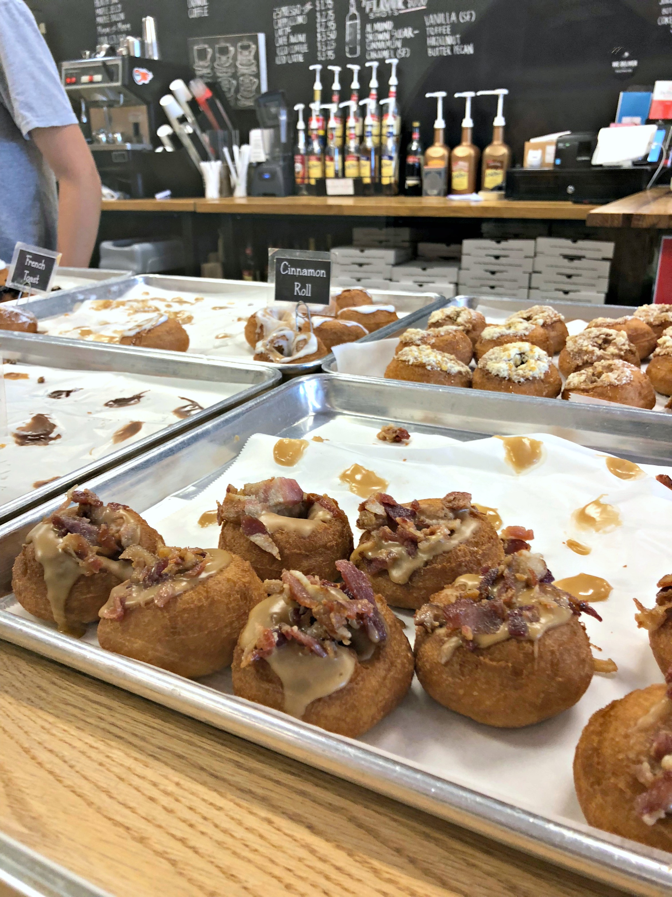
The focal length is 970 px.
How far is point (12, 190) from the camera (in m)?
1.436
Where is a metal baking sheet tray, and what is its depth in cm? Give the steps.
Location: (224, 289)
Opposite edges: (34, 300), (439, 307)
Apparent span = sqrt((439 - 34)^2 + (307 - 300)^2) = 405 px
Real span: about 57.0 cm
Distance = focal length * real span / apparent span = 970 * 57.0 / 405 = 136.5 cm
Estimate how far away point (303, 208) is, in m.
1.872
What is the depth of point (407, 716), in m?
0.770
